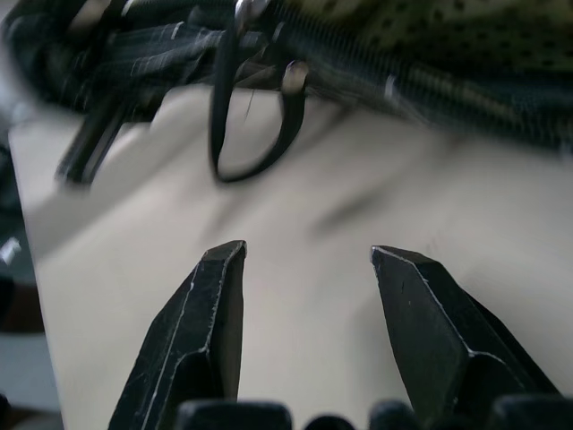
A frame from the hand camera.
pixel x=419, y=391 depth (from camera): 7.3 cm
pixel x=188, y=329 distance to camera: 6.2 cm
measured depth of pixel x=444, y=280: 7.3 cm
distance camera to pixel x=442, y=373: 6.5 cm
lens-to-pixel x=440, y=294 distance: 6.9 cm
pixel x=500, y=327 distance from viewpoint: 6.5 cm
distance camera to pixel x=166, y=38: 11.8 cm
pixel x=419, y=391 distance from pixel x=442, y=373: 1.1 cm
